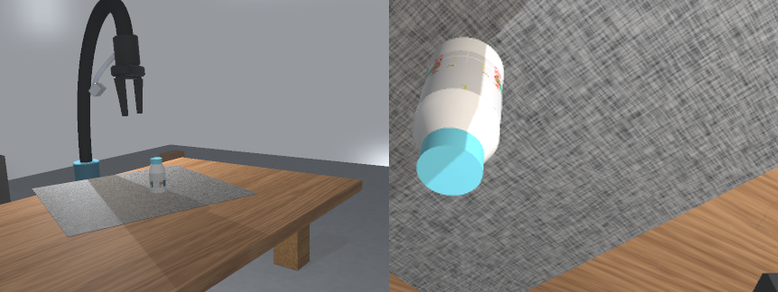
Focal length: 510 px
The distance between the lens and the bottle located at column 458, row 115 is 22.9 cm.
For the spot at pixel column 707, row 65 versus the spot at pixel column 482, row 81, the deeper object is the spot at pixel column 707, row 65.
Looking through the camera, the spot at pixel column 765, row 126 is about 33.6 cm away.
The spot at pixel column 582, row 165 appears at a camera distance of 34.4 cm.
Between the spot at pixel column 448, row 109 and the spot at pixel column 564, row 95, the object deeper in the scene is the spot at pixel column 564, row 95.
